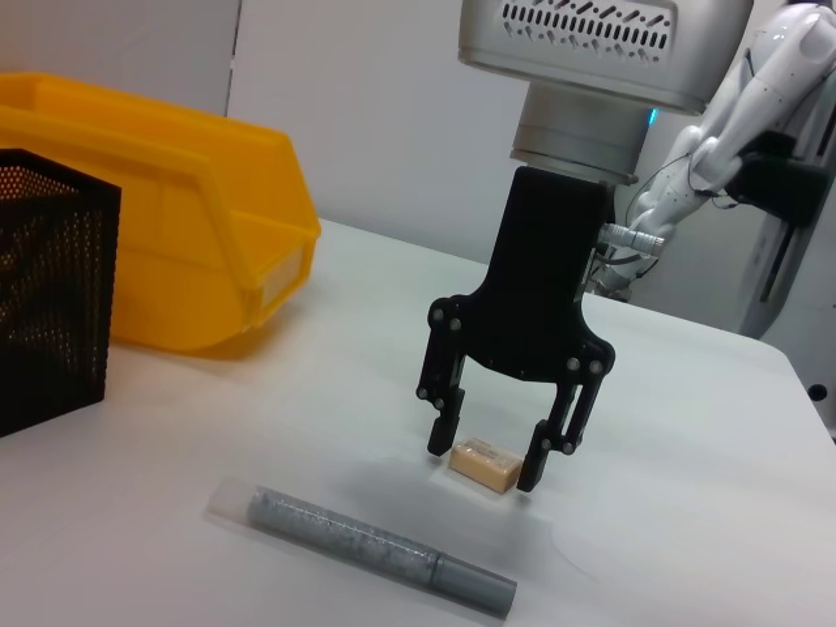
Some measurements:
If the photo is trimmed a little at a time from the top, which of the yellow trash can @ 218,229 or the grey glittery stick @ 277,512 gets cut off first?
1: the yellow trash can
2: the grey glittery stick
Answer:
1
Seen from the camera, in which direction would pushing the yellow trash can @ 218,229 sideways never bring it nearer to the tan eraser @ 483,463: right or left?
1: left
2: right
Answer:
1
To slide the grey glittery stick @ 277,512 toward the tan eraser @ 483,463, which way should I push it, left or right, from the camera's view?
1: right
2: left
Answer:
1
